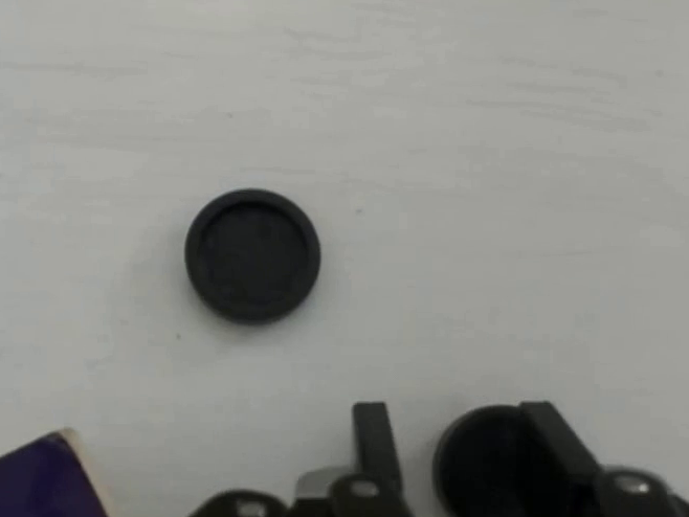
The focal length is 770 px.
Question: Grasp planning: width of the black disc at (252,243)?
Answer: 1.2 inches

